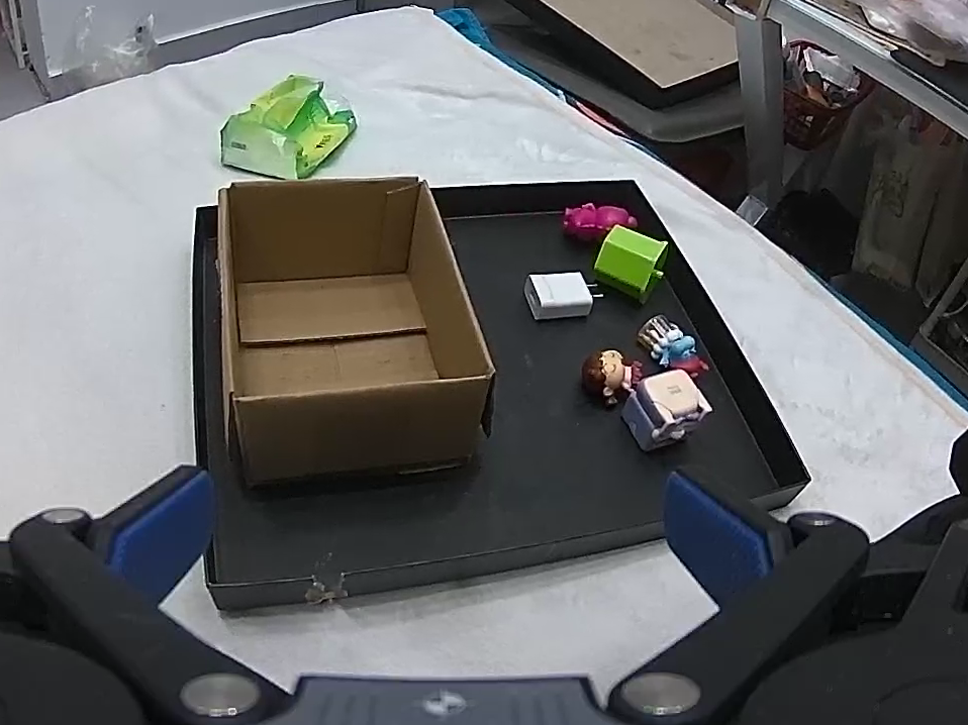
What's the grasp width for the green packet? Roughly is fine. Answer in a sentence. -> The green packet measures 9 centimetres across.
what depth is the brown cardboard box at (357,357) at
Roughly is fine. Answer in a sentence. -> The depth at the brown cardboard box at (357,357) is 53 centimetres.
Give an estimate of the distance between the green packet at (289,125) and the brown cardboard box at (357,357). Roughly is fine. Answer in a sentence. -> The green packet at (289,125) and the brown cardboard box at (357,357) sit about 30 centimetres from each other.
